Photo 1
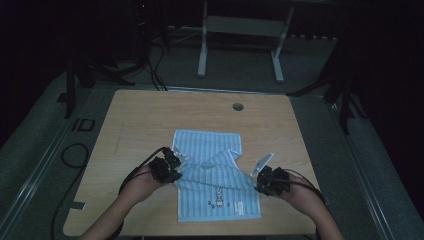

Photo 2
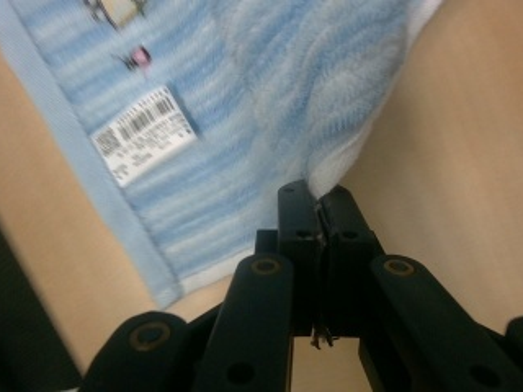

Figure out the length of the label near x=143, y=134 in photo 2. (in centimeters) ~4.1 centimeters
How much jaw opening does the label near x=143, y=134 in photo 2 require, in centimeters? ~2.7 centimeters
